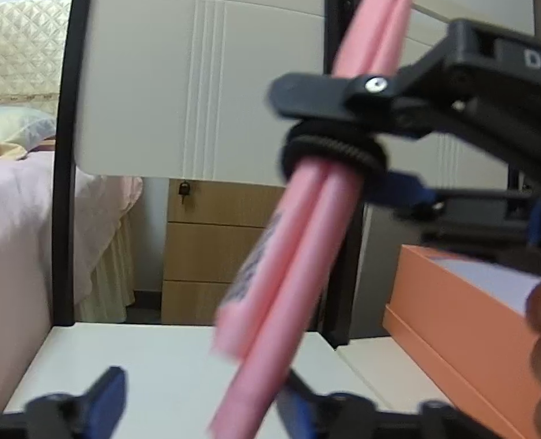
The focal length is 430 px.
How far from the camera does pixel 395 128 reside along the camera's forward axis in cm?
12.8

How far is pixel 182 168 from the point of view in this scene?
0.49 metres

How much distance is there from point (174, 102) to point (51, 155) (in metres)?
0.39

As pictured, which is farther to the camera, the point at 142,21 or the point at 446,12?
the point at 446,12

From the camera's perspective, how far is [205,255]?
1.00 metres

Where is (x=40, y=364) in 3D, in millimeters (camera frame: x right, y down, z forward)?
(-228, 142, 363)

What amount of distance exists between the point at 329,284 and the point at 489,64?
1.537ft

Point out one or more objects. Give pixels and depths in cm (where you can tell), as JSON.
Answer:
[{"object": "shopping bag", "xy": [289, 263], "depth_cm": 12.9}, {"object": "black elastic band", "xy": [329, 157]}, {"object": "orange box", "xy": [468, 321], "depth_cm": 39.9}, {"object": "white table", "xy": [174, 356], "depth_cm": 42.7}]

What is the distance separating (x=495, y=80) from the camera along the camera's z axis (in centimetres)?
9.6

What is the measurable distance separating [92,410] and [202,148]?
424mm

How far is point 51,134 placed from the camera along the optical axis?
0.89 m

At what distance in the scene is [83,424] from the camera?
0.08 metres

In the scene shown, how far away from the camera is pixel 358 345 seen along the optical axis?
520 mm

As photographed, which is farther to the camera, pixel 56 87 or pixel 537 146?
pixel 56 87

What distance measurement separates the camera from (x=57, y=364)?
1.218 feet

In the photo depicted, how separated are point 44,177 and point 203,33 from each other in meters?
0.31

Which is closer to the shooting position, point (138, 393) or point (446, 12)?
point (138, 393)

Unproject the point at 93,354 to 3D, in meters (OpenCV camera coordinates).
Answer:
(-0.184, 0.140, 0.402)
